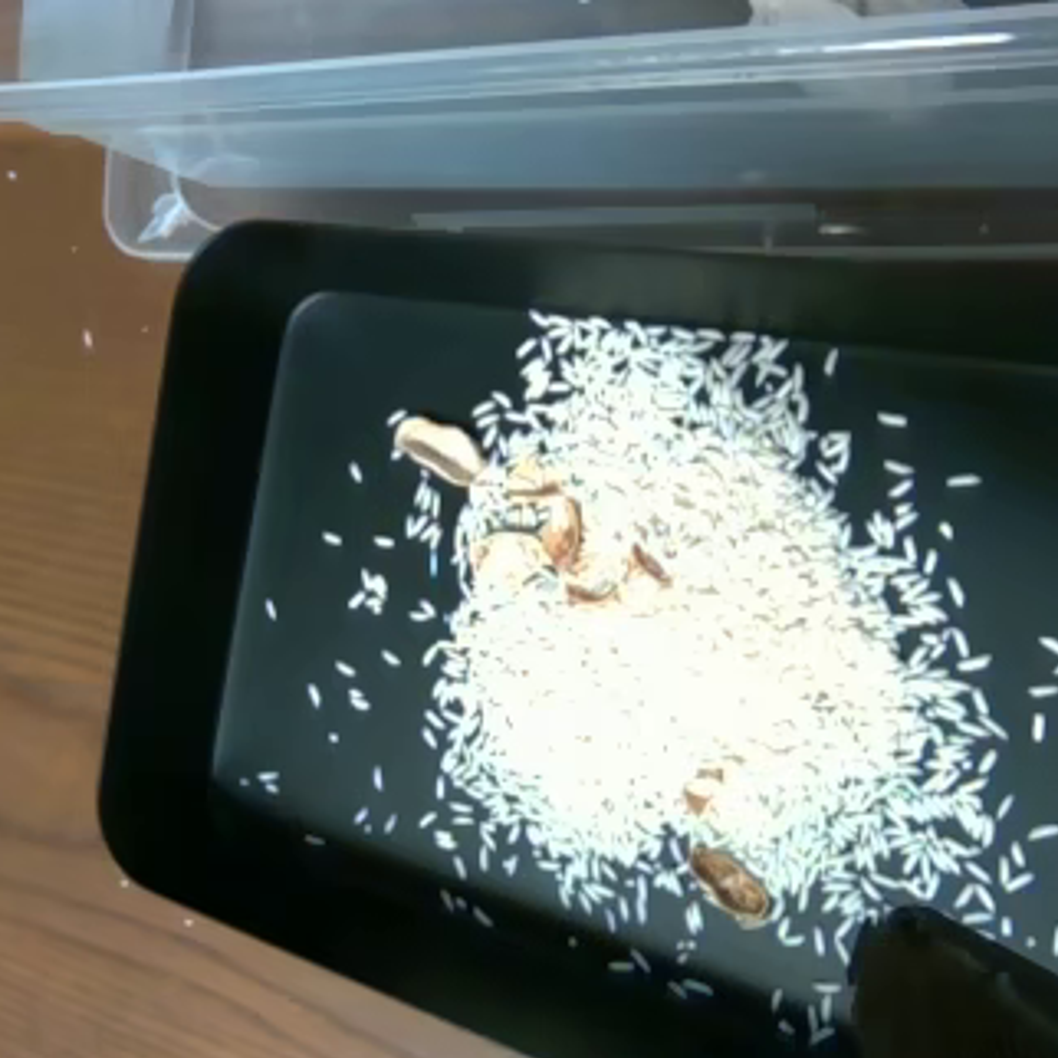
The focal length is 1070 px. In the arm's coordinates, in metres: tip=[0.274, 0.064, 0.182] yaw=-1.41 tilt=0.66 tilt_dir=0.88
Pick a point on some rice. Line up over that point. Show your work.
Rice: pixel (658, 658)
Going straight down, the gripper lands at: (714, 745)
Error right in the image ≈ -0.014 m
Error up in the image ≈ 0.021 m
Image right, in the arm's axes = (cos(yaw), sin(yaw)) = (cos(-1.41), sin(-1.41)) = (0.160, -0.987)
Image up, in the arm's axes = (-sin(yaw), cos(yaw)) = (0.987, 0.160)
Move = error right × image right + error up × image up = -0.014 × (0.160, -0.987) + 0.021 × (0.987, 0.160) = (0.018, 0.017) m
Target = tip + move = (0.274, 0.064) + (0.018, 0.017) = (0.292, 0.081) m
Distance to move = √(0.018² + 0.017²) = 0.025 m
Lined up to begin with (within 0.02 m)? 0.025 ≥ 0.02, so no
